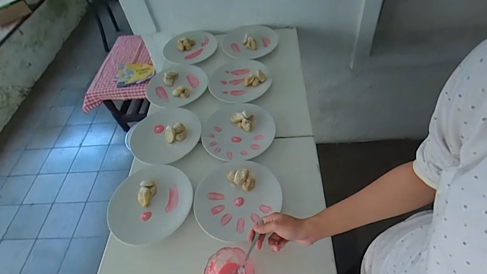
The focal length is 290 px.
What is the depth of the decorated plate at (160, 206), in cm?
69.0
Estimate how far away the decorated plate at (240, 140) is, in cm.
79.9
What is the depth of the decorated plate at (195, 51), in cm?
107.6
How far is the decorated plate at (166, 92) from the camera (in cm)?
94.6
